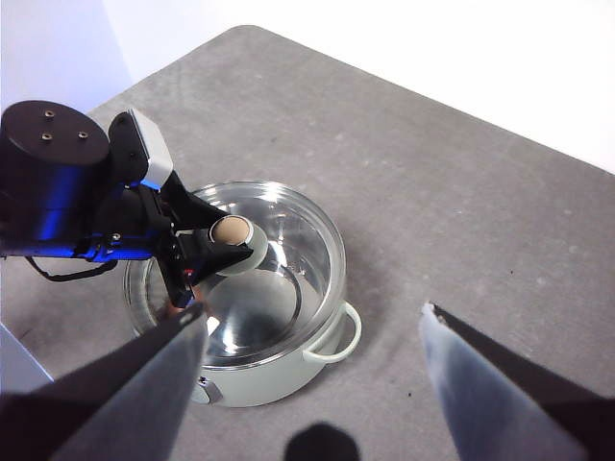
**The gripper should point straight at the pot at [289, 379]. How far must it move in each in-plane direction, in inches? Roughly is fine.**
left by 1 inch and down by 10 inches

**Work out how far the gripper fingertips are from the lid at [299, 241]. (in inches) Roughly is fine.**
approximately 16 inches

**5 inches forward along the gripper axis — would that still leave it short of the pot at [289, 379]? Yes or no?**
yes

